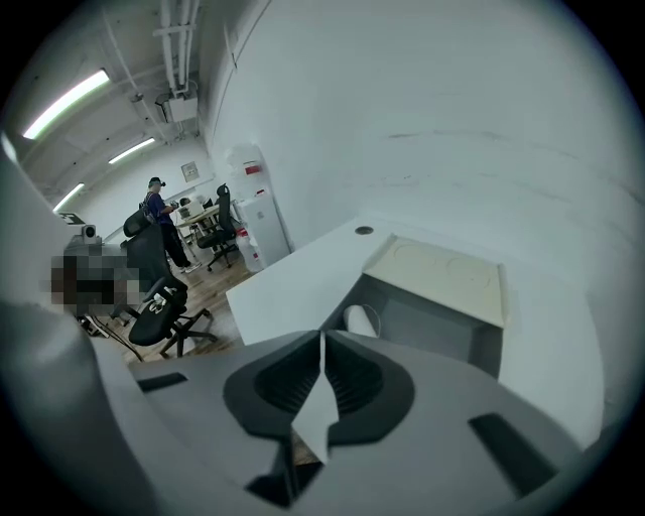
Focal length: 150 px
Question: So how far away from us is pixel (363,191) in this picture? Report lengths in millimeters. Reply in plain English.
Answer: That's 577 millimetres.

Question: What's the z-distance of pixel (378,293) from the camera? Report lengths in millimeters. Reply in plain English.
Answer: About 280 millimetres.

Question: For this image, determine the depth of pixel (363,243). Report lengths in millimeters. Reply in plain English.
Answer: It's roughly 463 millimetres from the lens.

